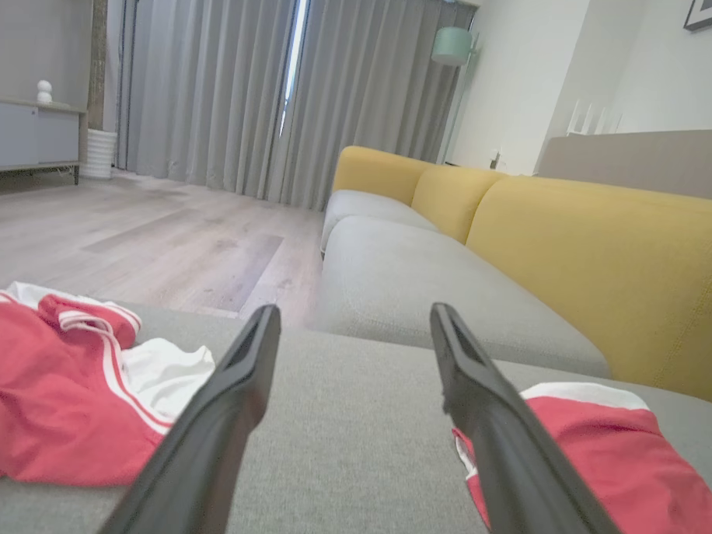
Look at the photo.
Input: Which one is closer to the lens, point (61, 410) or the folded garment at (602, 448), in this image?
Output: The closer one is point (61, 410).
Input: Which one is closer to the lens, point (495, 343) or point (607, 35), in this image?
Output: The closer one is point (495, 343).
Input: Which one is closer to the lens, the crumpled garment at (11, 394) or point (287, 195), in this image?
Output: The closer one is the crumpled garment at (11, 394).
